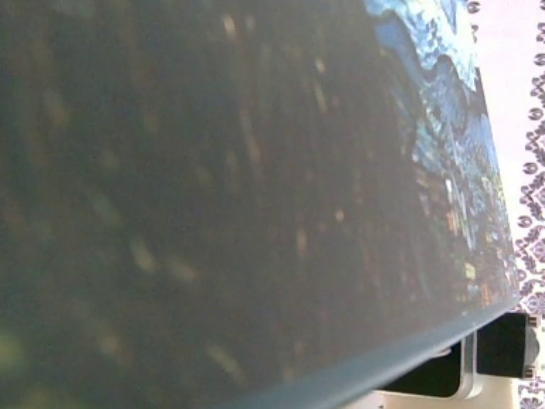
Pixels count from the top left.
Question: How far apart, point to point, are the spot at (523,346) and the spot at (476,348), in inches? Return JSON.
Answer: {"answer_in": 0.6}

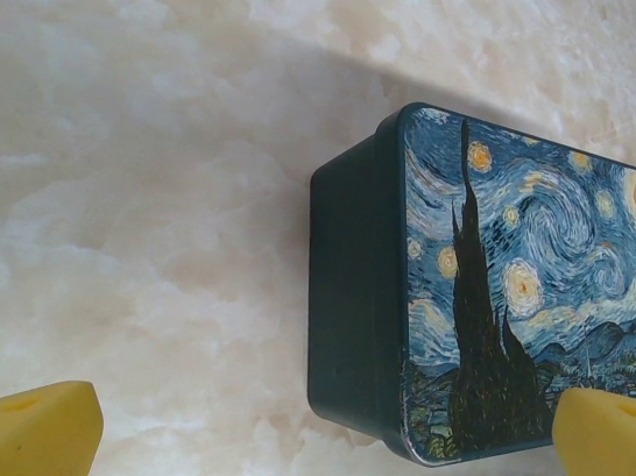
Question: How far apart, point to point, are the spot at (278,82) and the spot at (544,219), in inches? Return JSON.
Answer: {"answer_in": 5.6}

